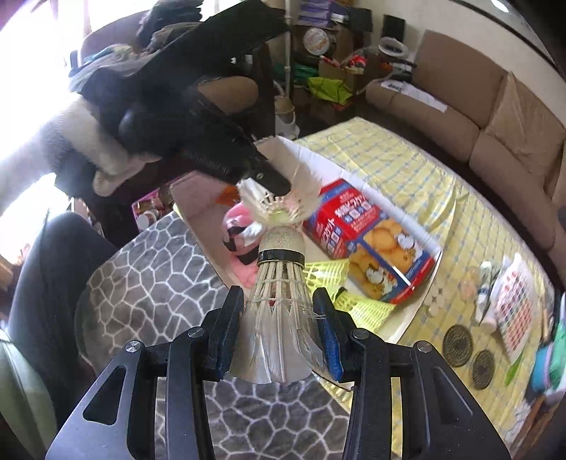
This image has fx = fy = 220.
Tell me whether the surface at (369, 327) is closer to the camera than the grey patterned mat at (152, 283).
Yes

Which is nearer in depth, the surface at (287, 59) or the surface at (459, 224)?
The surface at (459, 224)

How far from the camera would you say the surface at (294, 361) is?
7.6 cm

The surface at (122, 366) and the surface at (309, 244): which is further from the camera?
The surface at (309, 244)

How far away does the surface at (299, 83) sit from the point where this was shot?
123.3 cm

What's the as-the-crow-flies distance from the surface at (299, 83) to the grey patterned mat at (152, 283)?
151.2 cm

